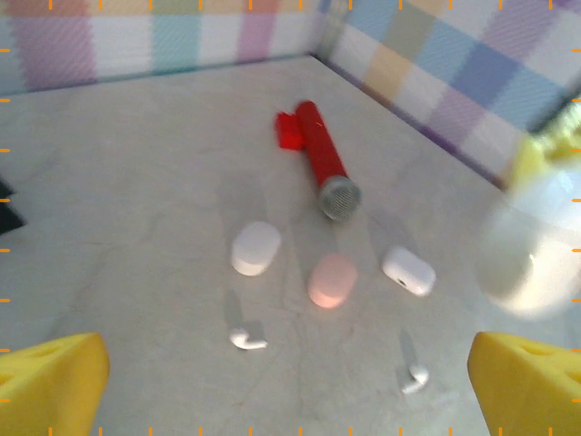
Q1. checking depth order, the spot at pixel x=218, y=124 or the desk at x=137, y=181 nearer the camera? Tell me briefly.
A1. The desk at x=137, y=181 is closer.

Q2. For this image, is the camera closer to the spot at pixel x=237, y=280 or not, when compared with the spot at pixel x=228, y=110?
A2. Yep

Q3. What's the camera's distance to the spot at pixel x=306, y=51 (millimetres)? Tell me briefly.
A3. It's about 813 mm away.

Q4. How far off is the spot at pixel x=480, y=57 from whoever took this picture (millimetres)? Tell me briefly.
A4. 637 mm from the camera.

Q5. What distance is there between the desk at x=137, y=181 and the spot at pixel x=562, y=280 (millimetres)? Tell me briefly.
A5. approx 386 mm

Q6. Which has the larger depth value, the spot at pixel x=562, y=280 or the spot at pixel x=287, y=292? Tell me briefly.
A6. The spot at pixel x=287, y=292, it's more distant.

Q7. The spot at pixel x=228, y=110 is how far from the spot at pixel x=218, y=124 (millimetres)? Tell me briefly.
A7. Straight line: 44 mm.

